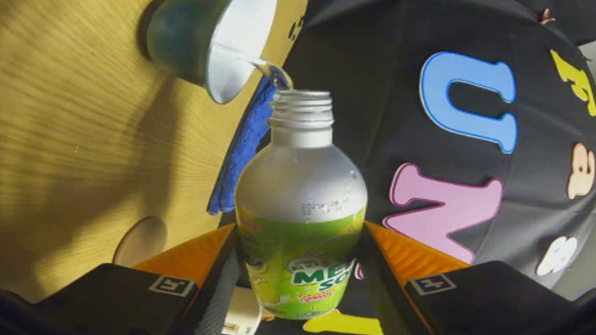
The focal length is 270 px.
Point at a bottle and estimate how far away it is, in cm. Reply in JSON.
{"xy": [299, 187], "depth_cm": 10.7}
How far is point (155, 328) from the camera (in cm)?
4.9
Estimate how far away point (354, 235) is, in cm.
11.9
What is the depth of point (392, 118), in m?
0.610
